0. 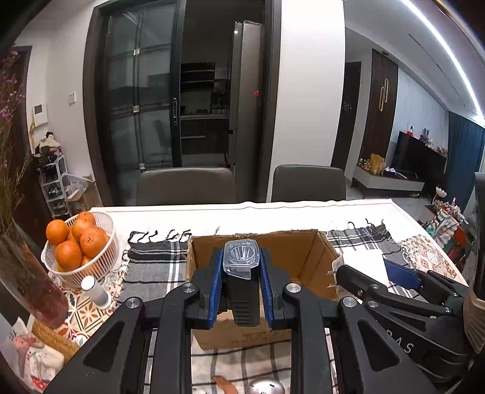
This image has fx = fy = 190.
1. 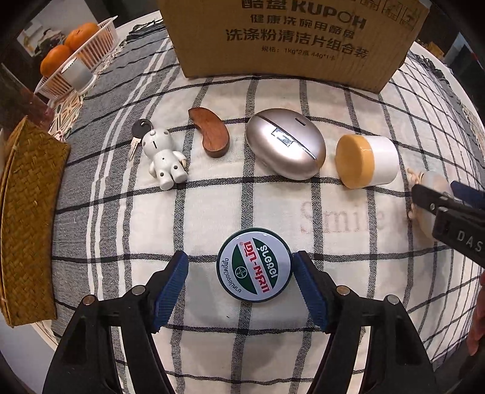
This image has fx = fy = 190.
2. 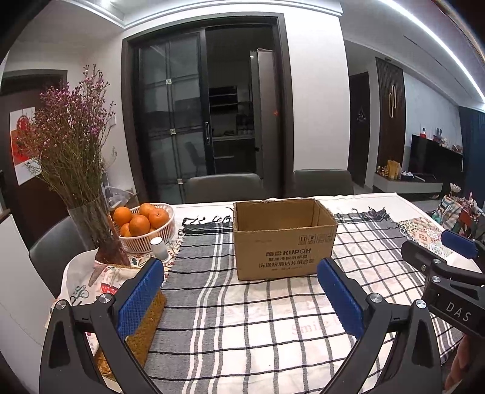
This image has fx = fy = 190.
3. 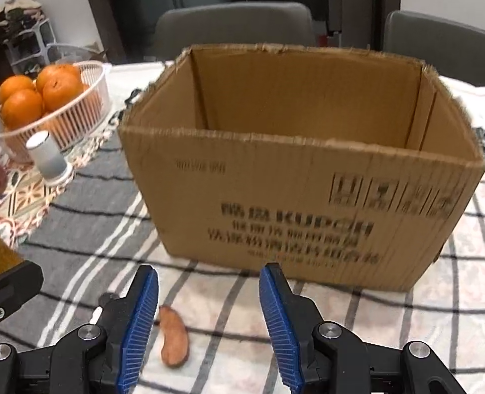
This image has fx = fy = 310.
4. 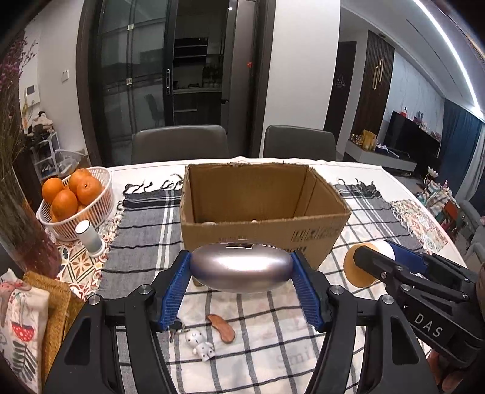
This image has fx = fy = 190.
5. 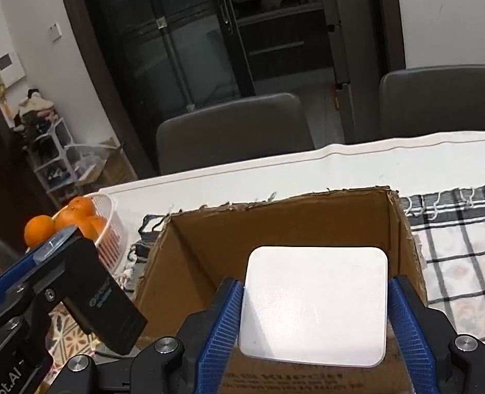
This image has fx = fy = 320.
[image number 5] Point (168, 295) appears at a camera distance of thirty-one centimetres.
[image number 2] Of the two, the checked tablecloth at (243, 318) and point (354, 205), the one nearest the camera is the checked tablecloth at (243, 318).
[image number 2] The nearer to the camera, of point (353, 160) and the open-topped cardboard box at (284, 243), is the open-topped cardboard box at (284, 243).
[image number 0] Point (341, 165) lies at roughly two hundred eighty-six centimetres from the camera.
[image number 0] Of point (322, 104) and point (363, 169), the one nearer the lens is point (322, 104).
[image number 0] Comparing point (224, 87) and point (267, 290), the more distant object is point (224, 87).
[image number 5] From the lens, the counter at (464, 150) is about forty-eight centimetres away.
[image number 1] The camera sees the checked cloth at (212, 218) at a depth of fourteen centimetres.
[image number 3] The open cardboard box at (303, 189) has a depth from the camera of eighteen centimetres.
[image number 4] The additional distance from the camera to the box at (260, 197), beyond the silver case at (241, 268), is twenty-seven centimetres.
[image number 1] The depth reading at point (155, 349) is five centimetres.
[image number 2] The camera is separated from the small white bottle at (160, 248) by forty-nine centimetres.
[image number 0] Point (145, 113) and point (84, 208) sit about ninety-seven centimetres from each other.
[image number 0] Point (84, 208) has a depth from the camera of one hundred nineteen centimetres.
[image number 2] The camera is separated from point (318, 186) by ninety-one centimetres.
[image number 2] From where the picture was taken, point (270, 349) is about twenty-seven centimetres away.
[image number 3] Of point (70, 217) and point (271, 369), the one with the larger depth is point (70, 217).
